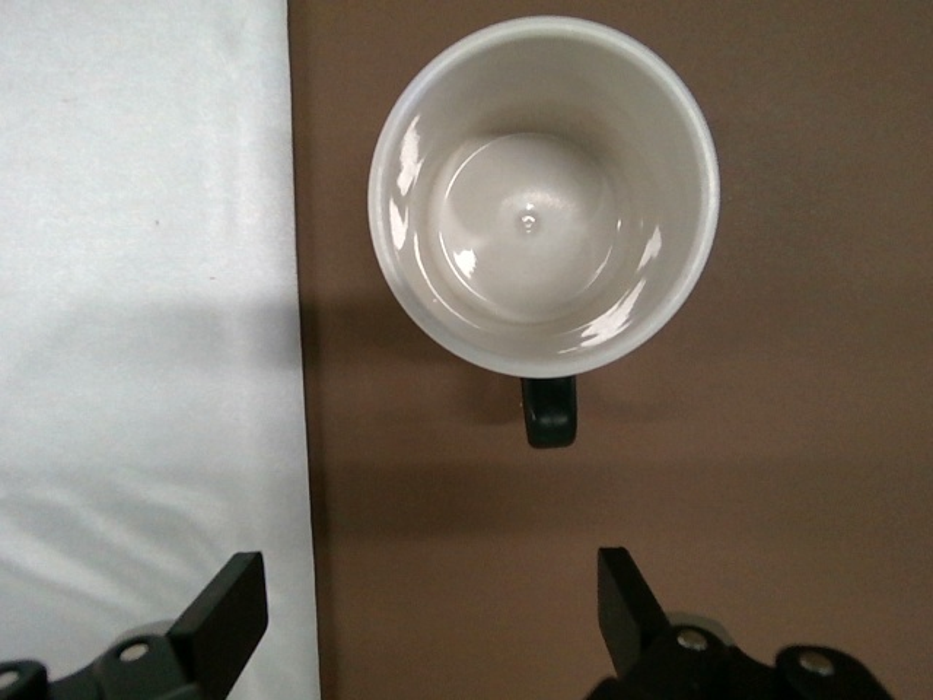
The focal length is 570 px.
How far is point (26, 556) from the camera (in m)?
0.280
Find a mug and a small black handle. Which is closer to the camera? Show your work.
Mug: at (545, 174), depth ≈ 23.4 cm
Small black handle: at (548, 400), depth ≈ 19.1 cm
Depths: 19.1 < 23.4
Closer to the camera: small black handle
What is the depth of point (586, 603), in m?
0.266
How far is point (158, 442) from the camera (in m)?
0.266
